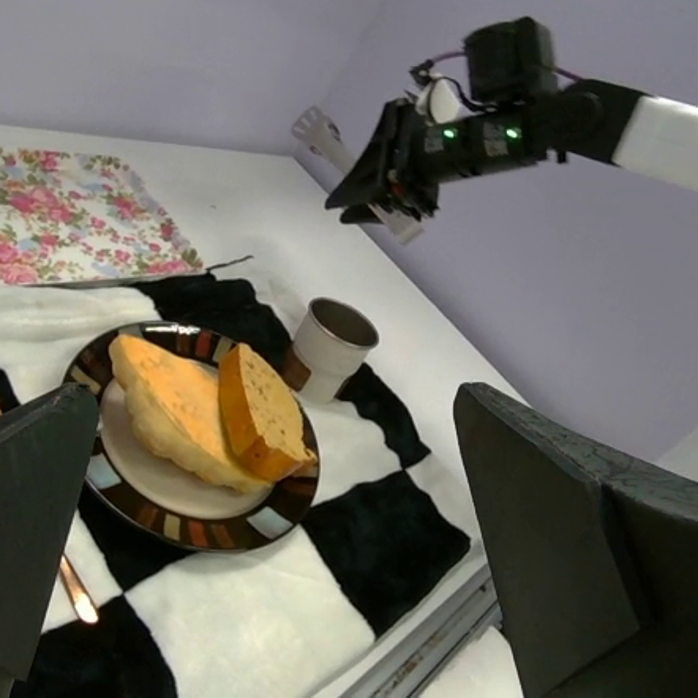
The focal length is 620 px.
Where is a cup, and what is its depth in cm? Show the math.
Location: (333, 343)
Edge pixels: (297, 330), (355, 371)
Size in the image = √((355 - 297)² + (371 - 330)²) = 71 px
Physical size ≈ 6.9 cm
Depth = focal length · physical size / size in the image = 620 · 6.9 / 71 = 60.3 cm
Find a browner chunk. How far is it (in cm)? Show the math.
Location: (258, 411)
Edge pixels: (243, 344), (275, 481)
Size in the image = √((275 - 243)² + (481 - 344)²) = 141 px
Physical size ≈ 11.9 cm
Depth = focal length · physical size / size in the image = 620 · 11.9 / 141 = 52.3 cm
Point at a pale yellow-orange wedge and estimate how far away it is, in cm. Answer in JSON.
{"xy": [174, 401], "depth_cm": 45.3}
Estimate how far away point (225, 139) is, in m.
0.972
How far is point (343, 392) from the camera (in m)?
0.644
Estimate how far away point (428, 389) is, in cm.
76.0
